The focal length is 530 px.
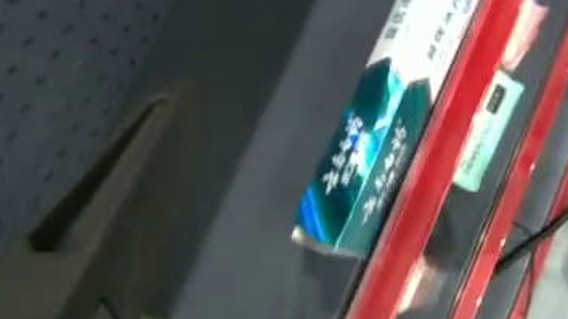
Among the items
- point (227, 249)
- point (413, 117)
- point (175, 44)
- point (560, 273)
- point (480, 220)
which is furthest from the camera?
point (560, 273)

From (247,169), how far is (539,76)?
502mm

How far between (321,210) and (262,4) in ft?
0.720

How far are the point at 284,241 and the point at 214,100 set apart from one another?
14.7cm

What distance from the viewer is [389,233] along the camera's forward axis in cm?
36.0

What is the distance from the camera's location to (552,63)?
714 mm

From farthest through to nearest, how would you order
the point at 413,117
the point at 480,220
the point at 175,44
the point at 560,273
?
the point at 560,273 > the point at 480,220 > the point at 175,44 > the point at 413,117

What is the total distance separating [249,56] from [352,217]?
19.6cm

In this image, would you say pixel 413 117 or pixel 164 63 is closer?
pixel 413 117

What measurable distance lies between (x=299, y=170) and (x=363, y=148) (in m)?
0.084

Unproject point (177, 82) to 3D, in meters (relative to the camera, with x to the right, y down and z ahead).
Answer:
(-0.097, -0.072, 0.500)

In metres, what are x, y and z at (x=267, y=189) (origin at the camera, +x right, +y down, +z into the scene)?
(-0.012, 0.025, 0.426)

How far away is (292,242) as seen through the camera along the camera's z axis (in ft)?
1.326

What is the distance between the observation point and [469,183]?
0.691 meters

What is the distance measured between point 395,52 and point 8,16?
0.976ft

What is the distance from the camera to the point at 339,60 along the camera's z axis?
0.418 meters

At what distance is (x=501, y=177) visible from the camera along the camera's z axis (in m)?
0.716

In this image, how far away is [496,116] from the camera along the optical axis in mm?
688

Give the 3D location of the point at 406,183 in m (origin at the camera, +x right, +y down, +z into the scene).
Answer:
(0.086, 0.018, 0.359)

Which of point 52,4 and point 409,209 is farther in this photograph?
point 52,4

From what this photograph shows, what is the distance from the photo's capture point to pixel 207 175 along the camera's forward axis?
1.509 ft

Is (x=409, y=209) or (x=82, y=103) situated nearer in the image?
(x=409, y=209)

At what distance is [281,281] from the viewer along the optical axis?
40.2cm
